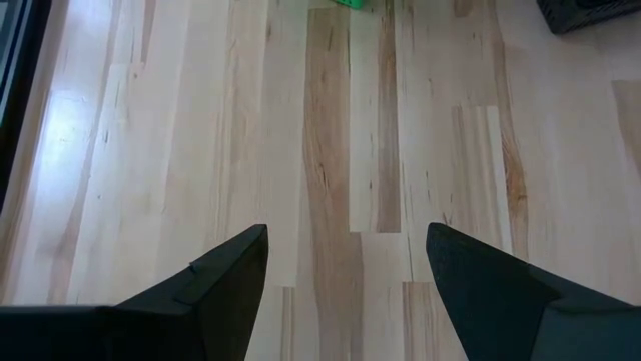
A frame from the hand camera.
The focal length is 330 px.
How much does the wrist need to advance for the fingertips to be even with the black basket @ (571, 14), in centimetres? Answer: 20.0 cm
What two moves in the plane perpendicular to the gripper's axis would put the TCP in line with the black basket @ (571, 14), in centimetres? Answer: Right by 19.4 cm and up by 9.6 cm
